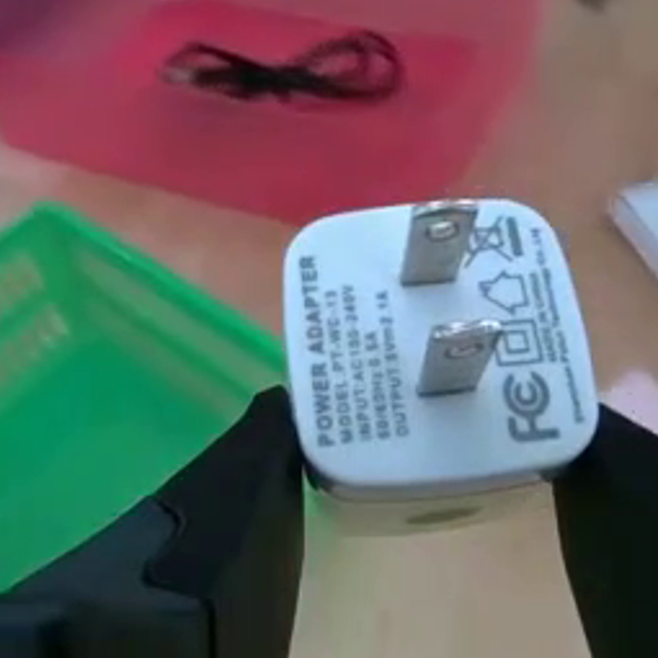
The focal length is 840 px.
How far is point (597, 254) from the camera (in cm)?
34.5
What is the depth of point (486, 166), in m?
0.389
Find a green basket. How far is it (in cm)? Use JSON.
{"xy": [27, 414], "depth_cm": 30.7}
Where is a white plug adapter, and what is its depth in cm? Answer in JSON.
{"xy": [442, 352], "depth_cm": 8.0}
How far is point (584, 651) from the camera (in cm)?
23.5
